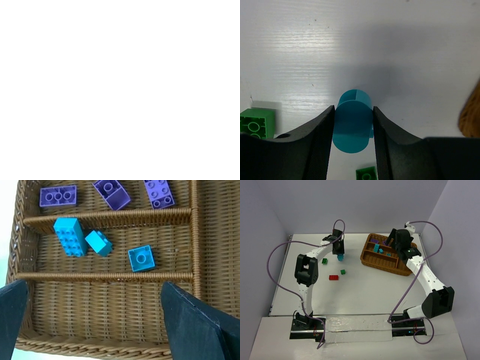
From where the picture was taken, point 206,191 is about 15.1 inches away.
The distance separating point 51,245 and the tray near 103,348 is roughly 7.8 inches.
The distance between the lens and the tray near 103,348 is 13.0 inches.
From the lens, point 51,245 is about 17.0 inches away.
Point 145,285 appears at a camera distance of 15.1 inches.
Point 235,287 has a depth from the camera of 14.0 inches.
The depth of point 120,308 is 15.3 inches.
